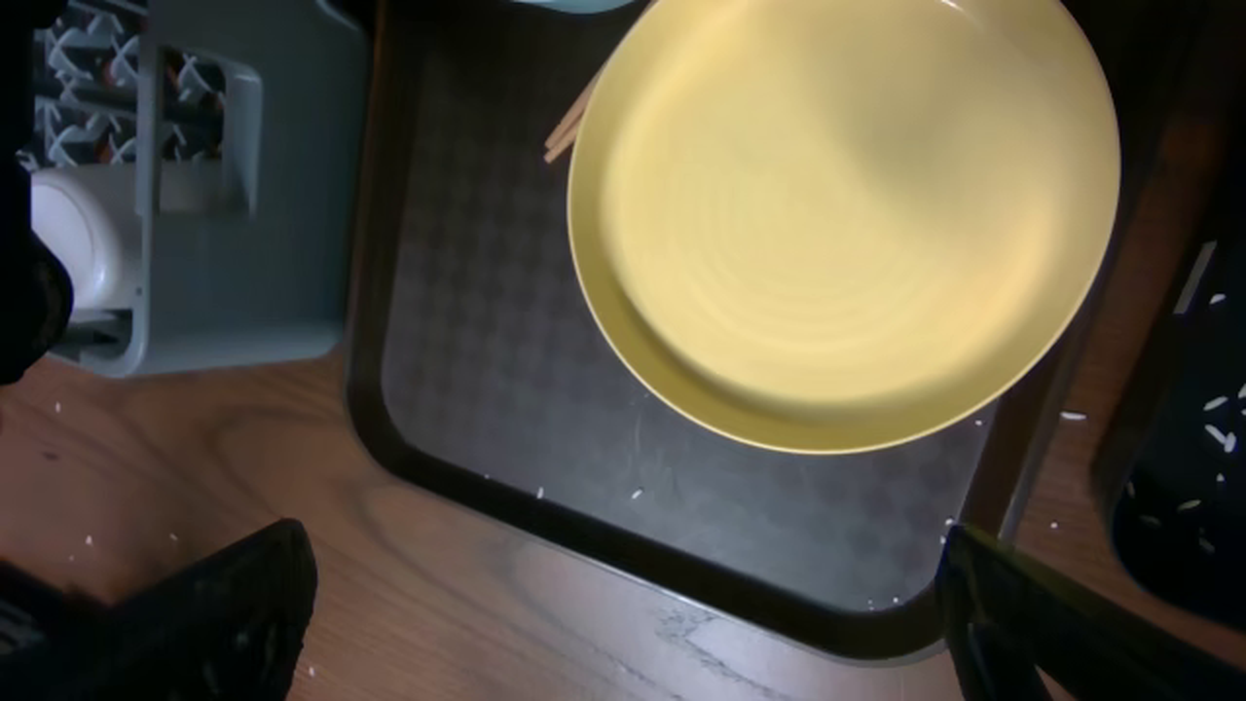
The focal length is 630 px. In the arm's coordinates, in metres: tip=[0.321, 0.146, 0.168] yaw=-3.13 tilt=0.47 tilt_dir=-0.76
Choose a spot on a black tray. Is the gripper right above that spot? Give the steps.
Black tray: pixel (503, 411)
Spot straight below the gripper: (764, 394)
Gap right in the image ≈ -0.122 m
Gap up in the image ≈ -0.018 m
Image right, in the arm's axes = (cos(yaw), sin(yaw)) = (cos(-3.13), sin(-3.13)) = (-1.000, -0.012)
Image up, in the arm's axes = (-sin(yaw), cos(yaw)) = (0.012, -1.000)
Move = gap right · image right + gap up · image up = -0.122 · (-1.000, -0.012) + (-0.018) · (0.012, -1.000) = (0.122, 0.019) m
New position = tip + move = (0.321, 0.146) + (0.122, 0.019) = (0.443, 0.165) m
Length of the move = √(0.122² + 0.019²) = 0.123 m
Lined up (within 0.02 m)? 0.123 ≥ 0.02, so no
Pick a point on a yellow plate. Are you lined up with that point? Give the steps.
Yellow plate: pixel (845, 166)
Spot straight below the gripper: (764, 394)
Gap right in the image ≈ 0.028 m
Gap up in the image ≈ 0.088 m
Image right, in the arm's axes = (cos(yaw), sin(yaw)) = (cos(-3.13), sin(-3.13)) = (-1.000, -0.012)
Image up, in the arm's axes = (-sin(yaw), cos(yaw)) = (0.012, -1.000)
Move = gap right · image right + gap up · image up = 0.028 · (-1.000, -0.012) + 0.088 · (0.012, -1.000) = (-0.027, -0.088) m
New position = tip + move = (0.321, 0.146) + (-0.027, -0.088) = (0.294, 0.058) m
Length of the move = √((-0.027)² + (-0.088)²) = 0.092 m
Lined up (within 0.02 m)? 0.092 ≥ 0.02, so no
